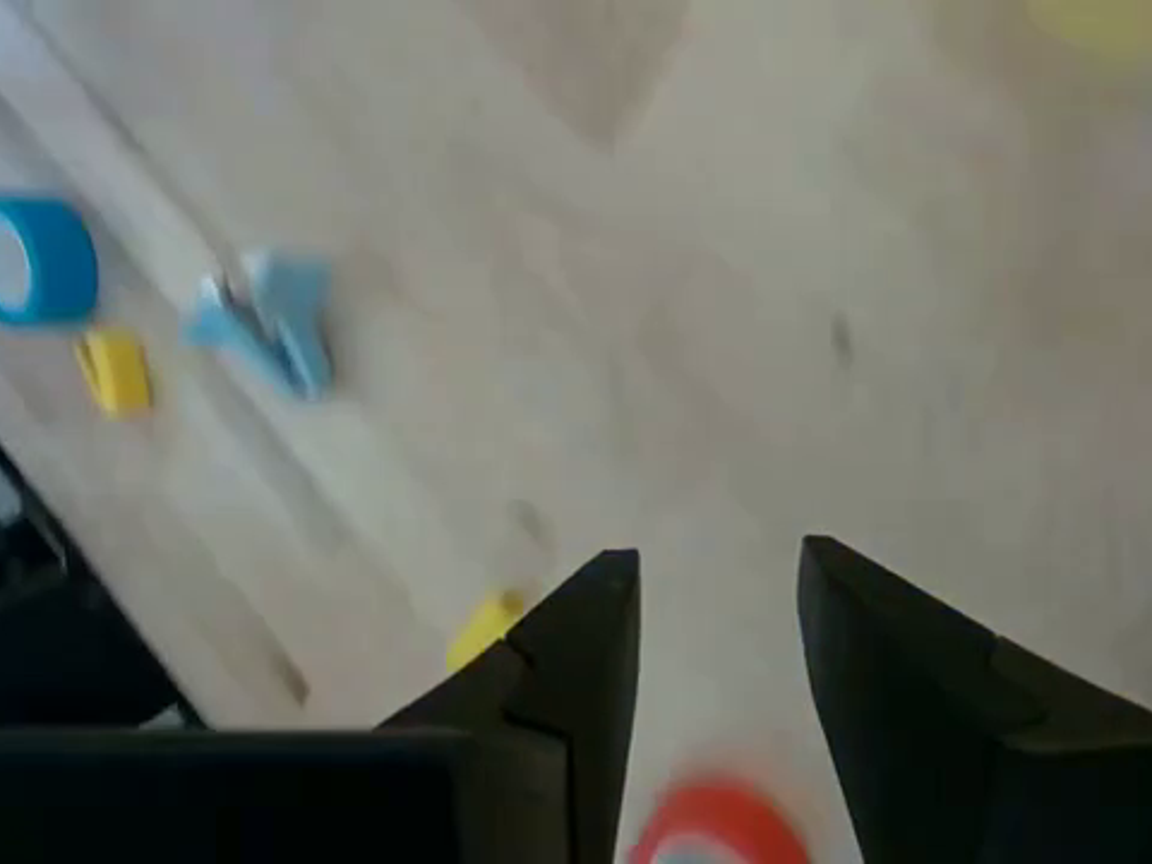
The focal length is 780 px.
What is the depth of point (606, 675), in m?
0.070
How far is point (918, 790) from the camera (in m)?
0.070
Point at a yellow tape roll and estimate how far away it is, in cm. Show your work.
Location: (114, 363)
Endpoints: (100, 329), (131, 412)
Apparent span = √((131 − 100)² + (412 − 329)²) = 89 px
Actual span ≈ 4.2 cm
Distance from the camera = focal length × actual span ÷ apparent span = 780 × 4.2 ÷ 89 = 36.8 cm
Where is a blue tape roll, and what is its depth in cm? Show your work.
Location: (32, 265)
Endpoints: (31, 198), (31, 325)
Apparent span = 325 − 198 = 127 px
Actual span ≈ 5.9 cm
Distance from the camera = focal length × actual span ÷ apparent span = 780 × 5.9 ÷ 127 = 36.2 cm
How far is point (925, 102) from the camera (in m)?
0.196
